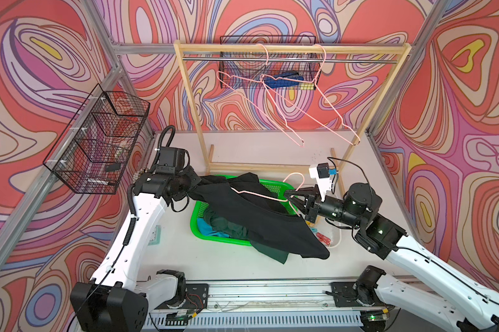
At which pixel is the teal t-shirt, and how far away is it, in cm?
(206, 229), 80.0 cm
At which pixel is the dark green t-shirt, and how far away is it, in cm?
(217, 224), 77.9 cm
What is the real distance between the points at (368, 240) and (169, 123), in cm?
105.5
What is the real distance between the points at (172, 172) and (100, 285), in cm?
26.4
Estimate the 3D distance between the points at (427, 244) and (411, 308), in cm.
44.8
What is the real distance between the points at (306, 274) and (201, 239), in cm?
38.5
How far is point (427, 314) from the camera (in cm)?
52.6
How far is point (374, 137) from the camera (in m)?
1.26
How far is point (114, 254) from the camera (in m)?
0.42
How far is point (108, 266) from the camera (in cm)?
40.3
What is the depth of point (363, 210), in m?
0.52
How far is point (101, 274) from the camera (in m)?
0.40
